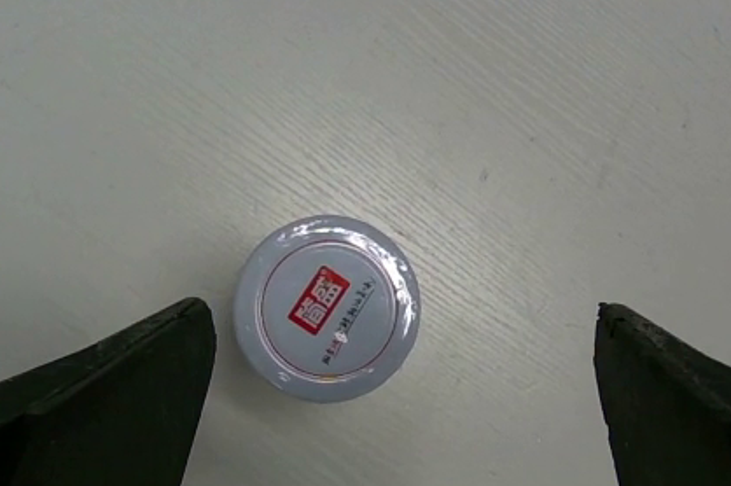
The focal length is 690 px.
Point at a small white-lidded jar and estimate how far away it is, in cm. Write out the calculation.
Pixel: (327, 292)
Edges: (327, 215), (327, 401)
Apparent span = 401 − 215 = 186 px
Physical span ≈ 6.0 cm
Depth = focal length × physical span / apparent span = 690 × 6.0 / 186 = 22.3 cm
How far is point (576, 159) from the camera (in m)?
0.353
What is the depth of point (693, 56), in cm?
37.7
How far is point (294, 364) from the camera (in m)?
0.217
